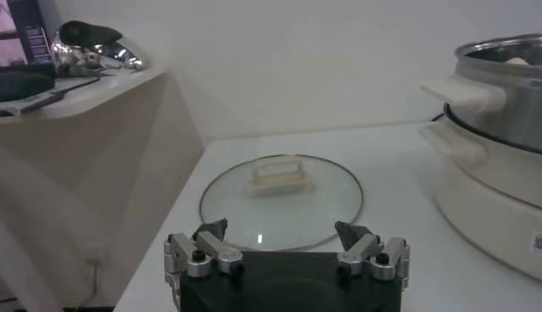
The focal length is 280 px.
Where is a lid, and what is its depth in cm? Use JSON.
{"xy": [282, 200], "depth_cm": 47.6}
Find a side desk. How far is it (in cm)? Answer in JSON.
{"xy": [77, 92], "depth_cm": 43.8}
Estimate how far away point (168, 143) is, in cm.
76.4
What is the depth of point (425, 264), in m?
0.338
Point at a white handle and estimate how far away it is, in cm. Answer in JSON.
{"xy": [457, 93], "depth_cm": 28.0}
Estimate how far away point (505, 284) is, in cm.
30.4
